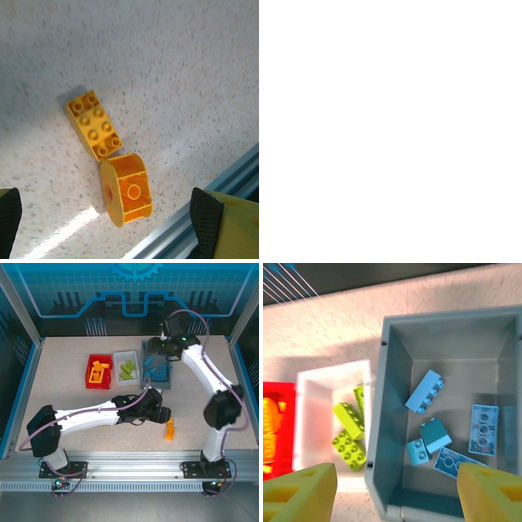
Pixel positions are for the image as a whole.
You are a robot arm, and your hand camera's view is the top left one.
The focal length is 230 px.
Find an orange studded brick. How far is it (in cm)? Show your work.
Position in the image: (94, 124)
Edge pixels: (76, 98), (110, 155)
Size in the image = √((110 - 76)² + (155 - 98)²) = 66 px
True size ≈ 6.3 cm
Depth = focal length · true size / size in the image = 230 · 6.3 / 66 = 22.0 cm
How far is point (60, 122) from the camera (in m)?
0.226
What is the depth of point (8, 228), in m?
0.085
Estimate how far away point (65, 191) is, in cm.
22.0
